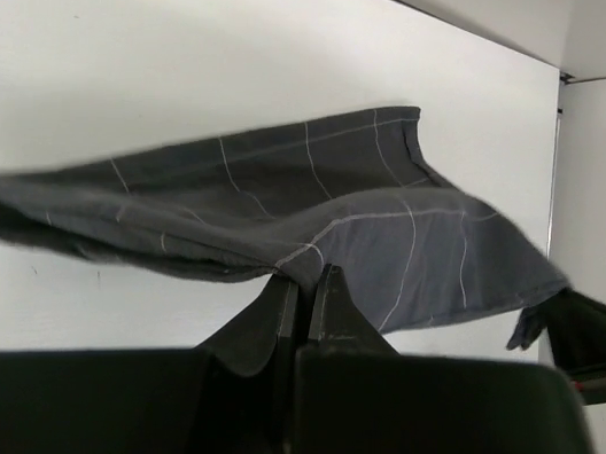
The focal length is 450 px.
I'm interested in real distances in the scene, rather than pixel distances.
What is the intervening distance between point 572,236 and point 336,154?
0.573 metres

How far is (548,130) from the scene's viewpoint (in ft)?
2.461

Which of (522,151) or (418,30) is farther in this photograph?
(522,151)

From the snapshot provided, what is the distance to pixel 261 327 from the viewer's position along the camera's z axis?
0.092 meters

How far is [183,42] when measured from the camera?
401 millimetres

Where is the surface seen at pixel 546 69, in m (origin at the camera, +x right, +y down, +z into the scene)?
(0.412, -0.267, 0.733)

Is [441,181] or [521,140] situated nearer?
[441,181]

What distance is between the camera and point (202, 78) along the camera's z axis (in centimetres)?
41.3

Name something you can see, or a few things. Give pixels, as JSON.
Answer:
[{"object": "cloth", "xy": [304, 202]}]

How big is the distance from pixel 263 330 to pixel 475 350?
0.681m

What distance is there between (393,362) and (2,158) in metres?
0.386

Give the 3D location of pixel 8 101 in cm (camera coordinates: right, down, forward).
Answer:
(-21.5, -9.2, 33.8)

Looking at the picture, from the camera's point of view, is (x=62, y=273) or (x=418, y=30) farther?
(x=418, y=30)

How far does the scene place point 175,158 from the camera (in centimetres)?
40.1

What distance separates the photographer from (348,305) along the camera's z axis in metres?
0.104

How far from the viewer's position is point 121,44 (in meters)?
0.375

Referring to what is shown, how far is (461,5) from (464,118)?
150mm

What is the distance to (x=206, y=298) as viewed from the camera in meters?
0.433
